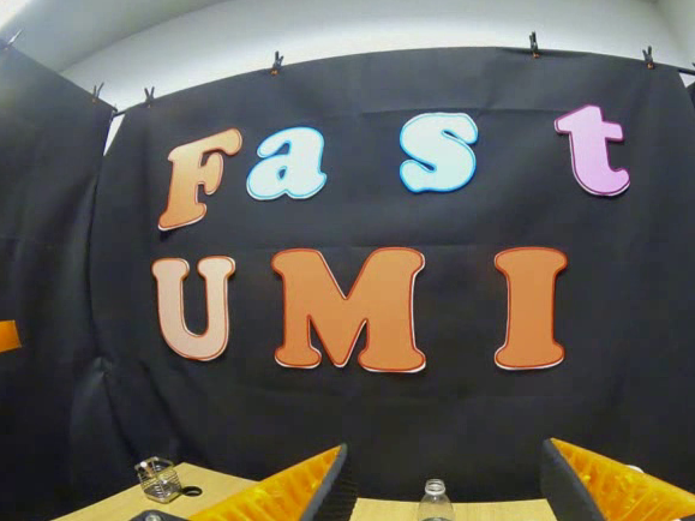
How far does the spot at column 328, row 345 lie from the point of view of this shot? About 33.8 inches from the camera.
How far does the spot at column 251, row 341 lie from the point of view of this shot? About 35.8 inches from the camera.
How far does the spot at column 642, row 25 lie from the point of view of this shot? About 39.2 inches from the camera.
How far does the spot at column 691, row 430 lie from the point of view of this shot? About 22.1 inches from the camera.
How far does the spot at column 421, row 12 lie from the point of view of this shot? About 45.7 inches from the camera.
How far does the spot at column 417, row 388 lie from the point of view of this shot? About 32.0 inches from the camera.
